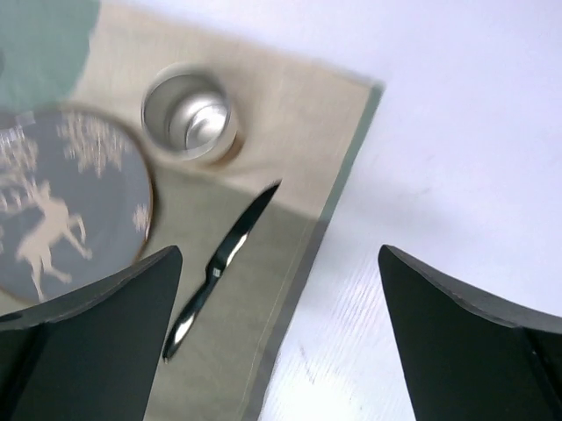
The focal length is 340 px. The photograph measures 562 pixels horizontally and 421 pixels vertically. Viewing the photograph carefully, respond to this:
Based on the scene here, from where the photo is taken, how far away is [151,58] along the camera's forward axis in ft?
1.208

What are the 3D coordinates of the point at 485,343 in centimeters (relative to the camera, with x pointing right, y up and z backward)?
(4.4, -2.8, -7.3)

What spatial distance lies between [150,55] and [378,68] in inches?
9.61

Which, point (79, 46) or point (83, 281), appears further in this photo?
point (79, 46)

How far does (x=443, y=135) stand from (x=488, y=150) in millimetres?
45

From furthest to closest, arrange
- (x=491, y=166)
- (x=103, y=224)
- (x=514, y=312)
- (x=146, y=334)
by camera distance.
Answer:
(x=103, y=224)
(x=491, y=166)
(x=146, y=334)
(x=514, y=312)

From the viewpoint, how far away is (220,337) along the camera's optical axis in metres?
0.343

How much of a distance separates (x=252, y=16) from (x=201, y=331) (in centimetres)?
34.1

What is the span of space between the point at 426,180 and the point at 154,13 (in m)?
0.339

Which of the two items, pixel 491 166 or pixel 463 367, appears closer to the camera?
pixel 463 367

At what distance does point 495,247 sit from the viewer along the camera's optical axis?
329 mm

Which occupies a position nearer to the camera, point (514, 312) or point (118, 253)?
point (514, 312)

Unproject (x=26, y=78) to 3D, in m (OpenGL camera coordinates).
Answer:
(-0.295, 0.158, -0.392)

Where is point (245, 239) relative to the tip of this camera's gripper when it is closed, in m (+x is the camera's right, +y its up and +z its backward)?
(-0.036, -0.007, -0.200)

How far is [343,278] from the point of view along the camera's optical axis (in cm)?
34.1

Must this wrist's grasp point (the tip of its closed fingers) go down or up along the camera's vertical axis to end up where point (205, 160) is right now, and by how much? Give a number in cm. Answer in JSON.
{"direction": "up", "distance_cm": 6.7}

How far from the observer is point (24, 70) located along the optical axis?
0.394 meters

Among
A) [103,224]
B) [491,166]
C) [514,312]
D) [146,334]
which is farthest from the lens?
[103,224]

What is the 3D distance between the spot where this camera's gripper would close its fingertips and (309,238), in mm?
198

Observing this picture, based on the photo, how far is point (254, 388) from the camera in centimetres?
33.9

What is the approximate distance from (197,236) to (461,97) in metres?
0.303

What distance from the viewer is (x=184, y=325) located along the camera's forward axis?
0.348 metres

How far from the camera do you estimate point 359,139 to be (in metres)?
0.347

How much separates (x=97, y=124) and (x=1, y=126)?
11.2cm

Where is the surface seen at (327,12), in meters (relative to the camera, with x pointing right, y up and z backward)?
(0.049, 0.216, -0.363)

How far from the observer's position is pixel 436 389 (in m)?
0.096

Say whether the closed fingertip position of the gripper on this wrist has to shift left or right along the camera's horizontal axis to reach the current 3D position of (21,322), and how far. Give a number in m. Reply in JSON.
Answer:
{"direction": "left", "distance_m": 0.052}
